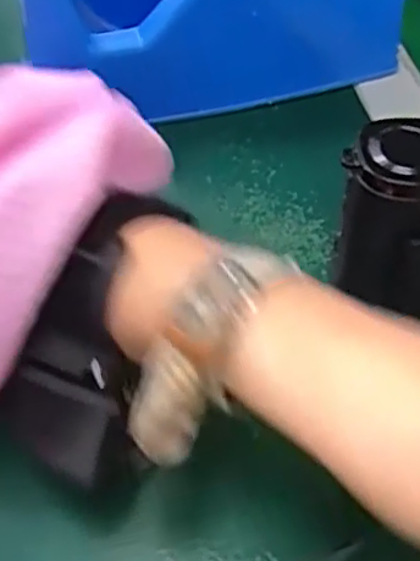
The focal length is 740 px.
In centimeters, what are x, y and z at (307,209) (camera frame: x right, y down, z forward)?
(4.8, -3.5, 35.8)

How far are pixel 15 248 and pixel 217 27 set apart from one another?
19.0cm

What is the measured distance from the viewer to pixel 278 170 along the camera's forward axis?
37.0 cm

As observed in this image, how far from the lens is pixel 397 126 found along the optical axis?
273mm

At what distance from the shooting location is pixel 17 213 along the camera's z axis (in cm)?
21.8

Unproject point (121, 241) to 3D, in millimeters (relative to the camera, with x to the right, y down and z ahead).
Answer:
(-28, -13, 236)

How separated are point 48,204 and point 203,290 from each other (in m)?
0.05

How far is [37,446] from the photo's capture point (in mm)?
250

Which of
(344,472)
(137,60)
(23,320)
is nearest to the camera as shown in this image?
(344,472)

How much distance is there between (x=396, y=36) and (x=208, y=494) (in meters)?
0.28

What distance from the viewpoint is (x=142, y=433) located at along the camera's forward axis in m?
0.22

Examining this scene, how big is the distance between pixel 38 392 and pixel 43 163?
7.6 cm

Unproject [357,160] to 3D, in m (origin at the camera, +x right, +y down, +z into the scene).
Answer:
(0.055, -0.045, 0.269)

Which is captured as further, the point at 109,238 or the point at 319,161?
the point at 319,161

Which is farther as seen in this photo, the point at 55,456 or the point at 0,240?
the point at 55,456

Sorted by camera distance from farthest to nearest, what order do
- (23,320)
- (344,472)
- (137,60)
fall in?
(137,60) → (23,320) → (344,472)

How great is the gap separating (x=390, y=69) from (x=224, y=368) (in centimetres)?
27.3

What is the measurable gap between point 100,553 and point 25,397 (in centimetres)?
5.9

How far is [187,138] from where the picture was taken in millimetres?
386

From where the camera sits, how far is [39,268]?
224 mm

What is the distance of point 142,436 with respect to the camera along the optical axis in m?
0.22

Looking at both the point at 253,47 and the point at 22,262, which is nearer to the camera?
the point at 22,262

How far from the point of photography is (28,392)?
0.823ft
